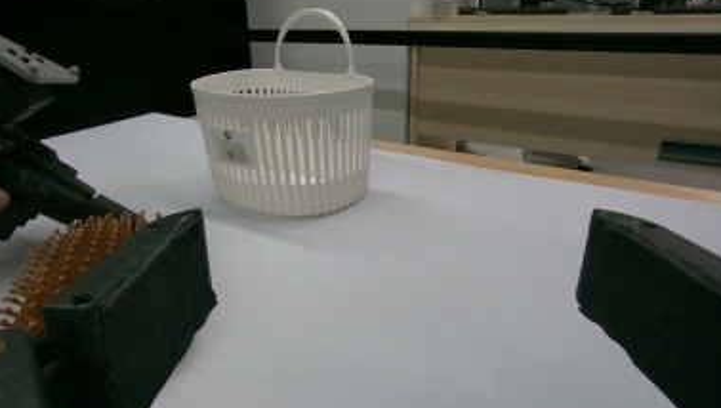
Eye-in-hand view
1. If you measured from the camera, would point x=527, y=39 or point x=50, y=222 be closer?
The nearer to the camera, of point x=527, y=39 and point x=50, y=222, is point x=50, y=222.
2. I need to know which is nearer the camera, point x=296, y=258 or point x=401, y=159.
Between point x=296, y=258 and point x=401, y=159, the one more in the foreground is point x=296, y=258.
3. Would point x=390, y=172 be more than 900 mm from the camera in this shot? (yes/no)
No.
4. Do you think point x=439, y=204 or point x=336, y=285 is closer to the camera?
Of point x=439, y=204 and point x=336, y=285, the shallower in depth is point x=336, y=285.
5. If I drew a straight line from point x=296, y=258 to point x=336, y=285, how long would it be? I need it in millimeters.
The actual distance between point x=296, y=258 and point x=336, y=285 is close to 42 mm.
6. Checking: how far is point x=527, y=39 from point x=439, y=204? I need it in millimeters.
Point x=439, y=204 lies at a distance from point x=527, y=39 of about 847 mm.
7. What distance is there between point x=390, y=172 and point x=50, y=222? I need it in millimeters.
A string stretched from point x=390, y=172 to point x=50, y=222 would measure 309 mm.
